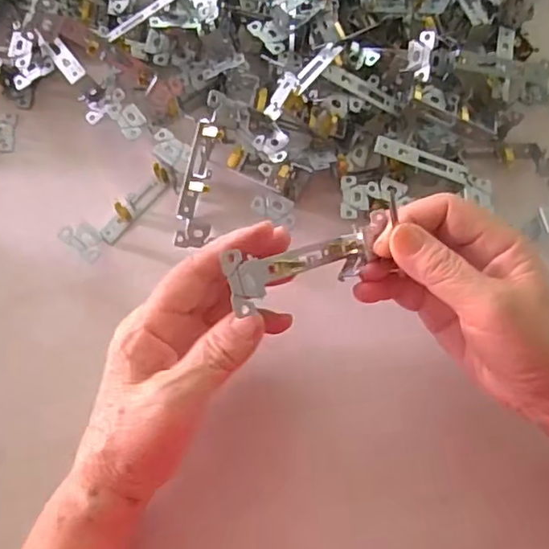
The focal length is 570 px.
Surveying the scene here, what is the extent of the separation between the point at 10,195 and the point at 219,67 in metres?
0.18

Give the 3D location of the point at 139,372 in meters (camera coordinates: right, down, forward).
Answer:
(-0.068, 0.050, 0.296)

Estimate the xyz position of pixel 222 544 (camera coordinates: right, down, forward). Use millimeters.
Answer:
(-30, 156, 336)

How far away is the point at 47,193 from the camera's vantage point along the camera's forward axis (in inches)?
16.84

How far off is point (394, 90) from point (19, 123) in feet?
0.93

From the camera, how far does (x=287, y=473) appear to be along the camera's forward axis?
35.6cm

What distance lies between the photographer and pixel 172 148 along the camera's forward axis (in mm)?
410

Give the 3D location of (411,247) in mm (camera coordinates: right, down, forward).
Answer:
(72, -15, 299)

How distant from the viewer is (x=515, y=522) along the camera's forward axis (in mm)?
346

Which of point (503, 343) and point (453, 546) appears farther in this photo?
point (453, 546)

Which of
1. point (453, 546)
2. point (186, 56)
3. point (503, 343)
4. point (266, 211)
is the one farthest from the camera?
point (186, 56)

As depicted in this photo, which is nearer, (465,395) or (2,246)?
(465,395)

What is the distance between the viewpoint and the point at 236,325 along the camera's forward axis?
301 mm

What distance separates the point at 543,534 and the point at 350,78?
32.0 centimetres

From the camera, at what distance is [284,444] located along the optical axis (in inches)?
14.21

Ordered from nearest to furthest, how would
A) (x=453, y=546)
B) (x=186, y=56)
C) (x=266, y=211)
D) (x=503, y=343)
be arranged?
(x=503, y=343) < (x=453, y=546) < (x=266, y=211) < (x=186, y=56)

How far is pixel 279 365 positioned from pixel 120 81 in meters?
0.26

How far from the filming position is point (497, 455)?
35.0 cm

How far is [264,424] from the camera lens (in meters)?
0.36

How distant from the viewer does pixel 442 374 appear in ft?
1.21

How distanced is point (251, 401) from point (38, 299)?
6.71 inches

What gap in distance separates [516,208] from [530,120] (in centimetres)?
8.3

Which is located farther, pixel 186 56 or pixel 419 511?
pixel 186 56
